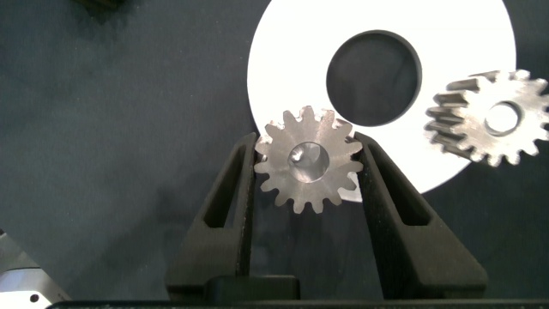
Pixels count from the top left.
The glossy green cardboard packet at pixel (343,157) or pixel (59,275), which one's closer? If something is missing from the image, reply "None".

None

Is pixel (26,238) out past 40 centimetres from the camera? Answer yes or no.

no

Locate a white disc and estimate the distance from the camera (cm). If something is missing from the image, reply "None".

(292,59), 15.3 centimetres

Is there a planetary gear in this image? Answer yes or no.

yes

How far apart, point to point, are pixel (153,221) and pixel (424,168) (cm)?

17.5 centimetres

